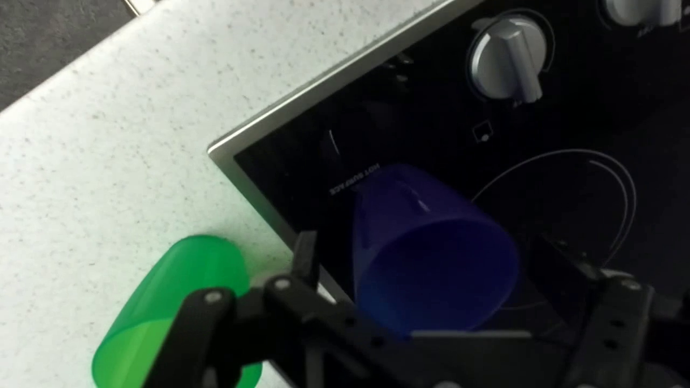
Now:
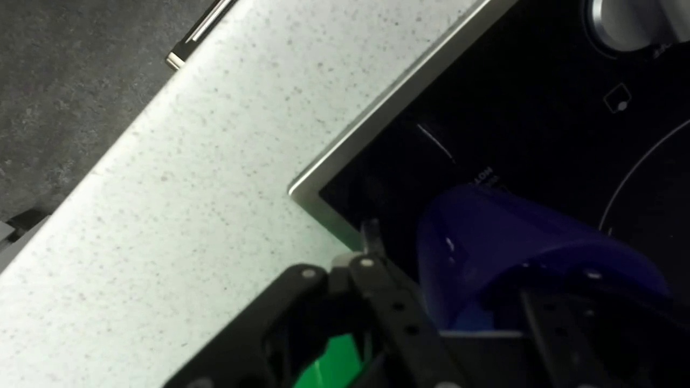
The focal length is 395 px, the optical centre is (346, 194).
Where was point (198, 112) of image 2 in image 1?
[137, 66]
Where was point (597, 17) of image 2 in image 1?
[475, 68]
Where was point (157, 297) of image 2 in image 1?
[72, 218]
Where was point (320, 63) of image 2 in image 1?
[253, 50]
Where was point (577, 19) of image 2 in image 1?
[462, 66]
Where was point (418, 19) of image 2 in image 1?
[341, 34]
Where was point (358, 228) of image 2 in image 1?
[263, 192]
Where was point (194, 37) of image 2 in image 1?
out of view
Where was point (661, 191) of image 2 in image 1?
[505, 208]
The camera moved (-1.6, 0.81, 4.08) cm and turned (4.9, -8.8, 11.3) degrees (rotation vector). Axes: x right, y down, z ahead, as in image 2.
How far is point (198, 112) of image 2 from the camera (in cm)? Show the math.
Same point in image 1: (137, 66)
Lens distortion: small
Corrected for the turn = (137, 66) rotated by (-4.9, 8.8, -11.3) degrees = (197, 143)
Parallax in y = 143 − 112 = 31 px
Pixels from centre = 143 − 194 = -51 px
Depth = (focal length × move down − pixels from centre × move ahead) / parallax = (395 × 0.81 − (-51) × 4.08) / 31 = (319.95 − (-208.08)) / 31 = 528.03 / 31 = 17.0 cm
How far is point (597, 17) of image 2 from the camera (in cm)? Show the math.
Same point in image 1: (475, 68)
Lens distortion: small
Corrected for the turn = (475, 68) rotated by (-4.9, 8.8, -11.3) degrees = (516, 69)
Parallax in x = 516 − 597 = -81 px
Pixels from centre = 516 − 346 = 170 px
Depth = (focal length × move right − pixels from centre × move ahead) / parallax = (395 × (-1.6) − 170 × 4.08) / (-81) = (-632 − 693.6) / (-81) = -1325.6 / (-81) = 16.4 cm
